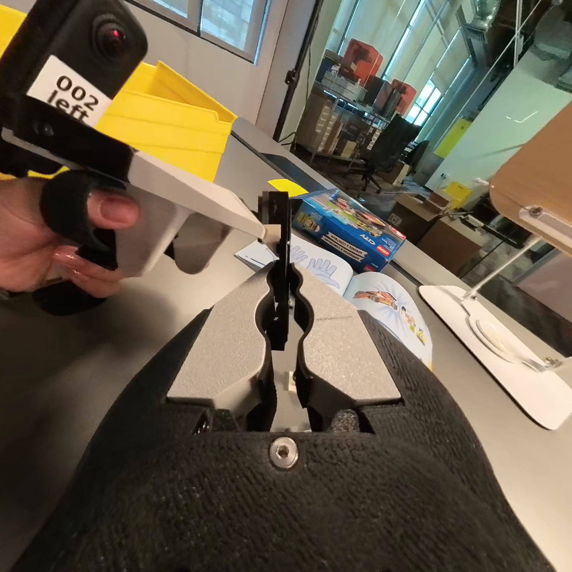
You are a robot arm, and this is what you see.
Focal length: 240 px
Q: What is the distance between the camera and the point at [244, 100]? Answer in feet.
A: 9.8ft
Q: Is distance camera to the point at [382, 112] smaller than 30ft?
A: Yes
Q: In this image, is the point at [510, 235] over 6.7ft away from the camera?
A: Yes
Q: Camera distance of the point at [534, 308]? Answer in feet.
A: 9.0ft
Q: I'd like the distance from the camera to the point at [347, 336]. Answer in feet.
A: 0.3ft
